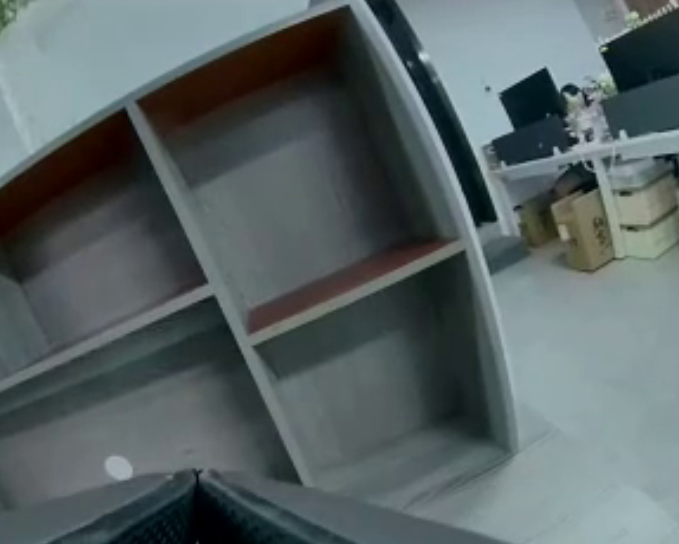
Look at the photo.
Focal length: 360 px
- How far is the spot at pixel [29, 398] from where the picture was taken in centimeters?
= 40.3
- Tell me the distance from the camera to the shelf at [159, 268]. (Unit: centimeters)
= 44.3
